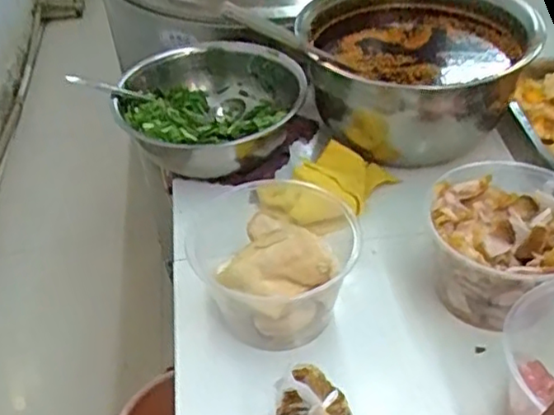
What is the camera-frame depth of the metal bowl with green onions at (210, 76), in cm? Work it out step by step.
Opposite edges: (111, 100), (305, 100)
Real span parallel to the image plane ≈ 27.2 cm
Span in pixels = 305 − 111 = 194 px
Focal length ≈ 640 px
Depth = focal length × real span ÷ span in pixels = 640 × 27.2 ÷ 194 = 89.7 cm
